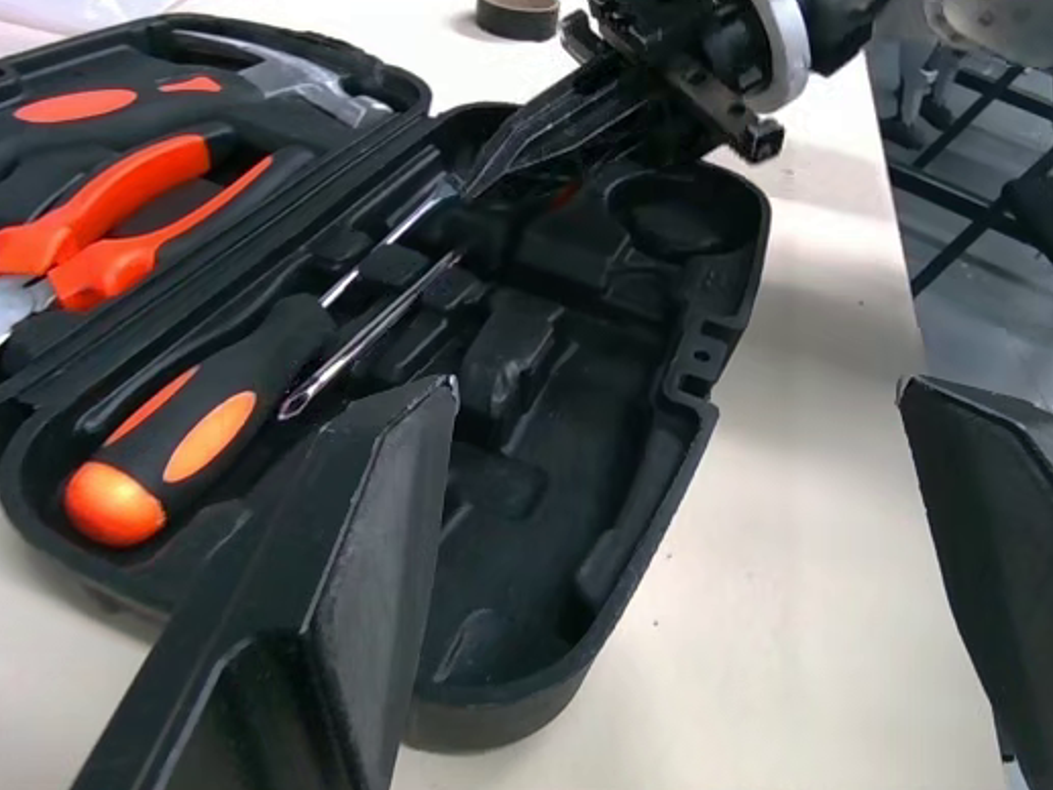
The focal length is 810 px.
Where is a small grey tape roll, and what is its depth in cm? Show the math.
Pixel: (514, 13)
Edges: (477, 12), (559, 12)
Span in pixels = 559 - 477 = 82 px
Actual span: about 4.9 cm
Distance = focal length * actual span / span in pixels = 810 * 4.9 / 82 = 48.4 cm
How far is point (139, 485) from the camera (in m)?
0.17
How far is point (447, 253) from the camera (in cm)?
26.3
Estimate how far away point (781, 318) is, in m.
0.31
